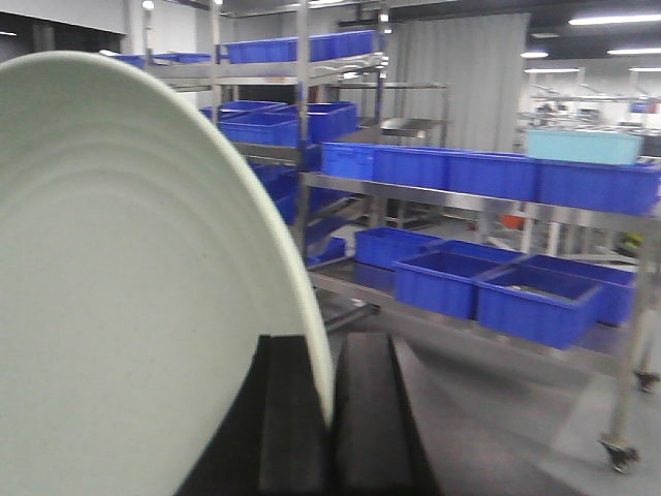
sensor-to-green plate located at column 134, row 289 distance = 16.3 cm
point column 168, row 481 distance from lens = 15.2 cm
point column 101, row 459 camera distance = 16.2 cm
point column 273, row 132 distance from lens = 263.5 cm
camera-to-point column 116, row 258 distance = 16.7 cm
